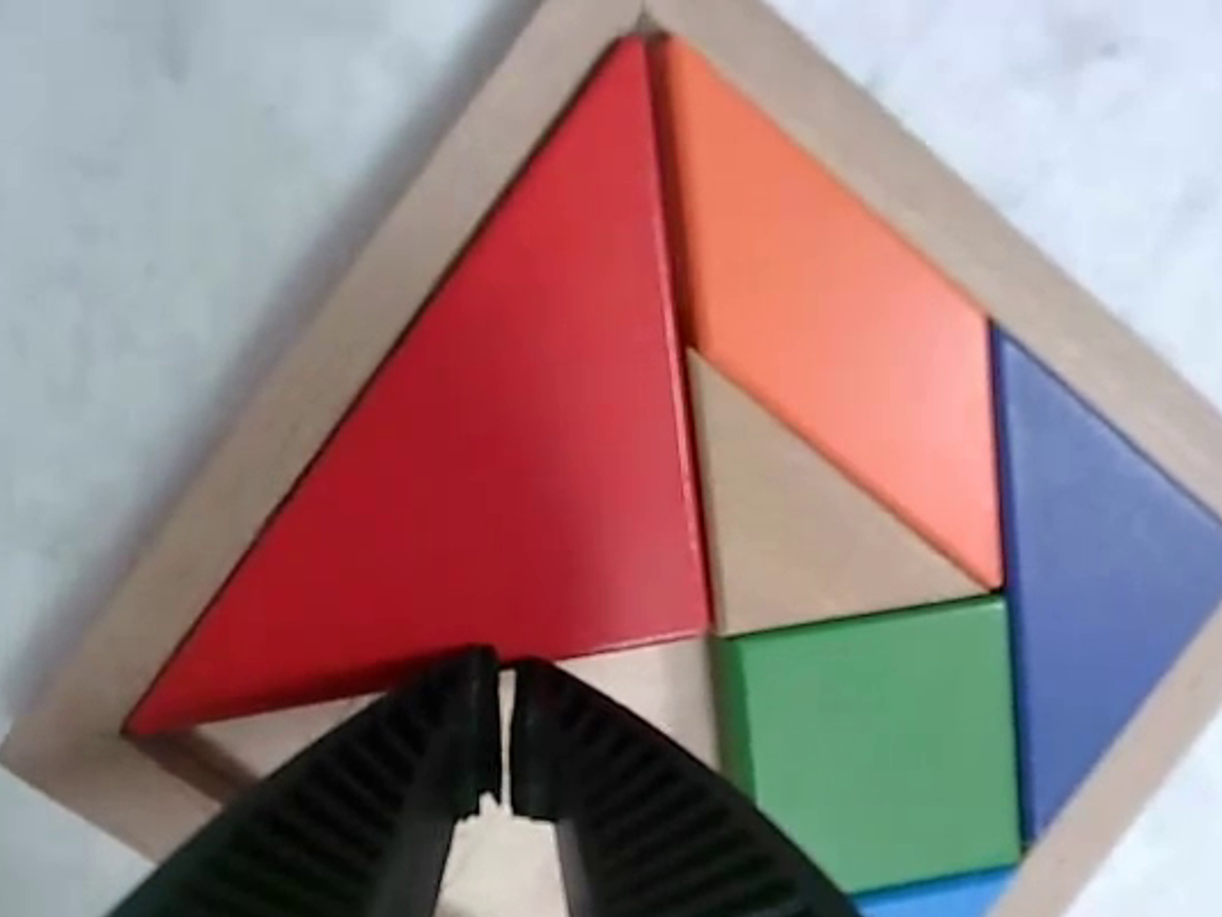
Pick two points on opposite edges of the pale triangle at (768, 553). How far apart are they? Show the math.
Real span ≈ 2.2 cm
Edges: (715, 618), (836, 471)
Apparent span = sqrt((836 - 715)^2 + (618 - 471)^2) = 190 px
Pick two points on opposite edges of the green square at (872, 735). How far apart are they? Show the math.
Real span ≈ 3.5 cm
Edges: (853, 617), (898, 886)
Apparent span = sqrt((898 - 853)^2 + (886 - 617)^2) = 273 px
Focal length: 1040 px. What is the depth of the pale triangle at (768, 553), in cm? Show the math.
Distance from the camera = focal length * real span / apparent span = 1040 * 2.2 / 190 = 12.0 cm
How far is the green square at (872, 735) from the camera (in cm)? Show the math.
Distance from the camera = focal length * real span / apparent span = 1040 * 3.5 / 273 = 13.3 cm
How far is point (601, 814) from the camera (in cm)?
9.8
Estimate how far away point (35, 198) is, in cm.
11.8
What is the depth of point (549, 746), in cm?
10.9
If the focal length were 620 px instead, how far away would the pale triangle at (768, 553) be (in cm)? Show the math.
Distance from the camera = focal length * real span / apparent span = 620 * 2.2 / 190 = 7.2 cm
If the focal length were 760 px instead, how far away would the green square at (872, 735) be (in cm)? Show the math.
Distance from the camera = focal length * real span / apparent span = 760 * 3.5 / 273 = 9.7 cm
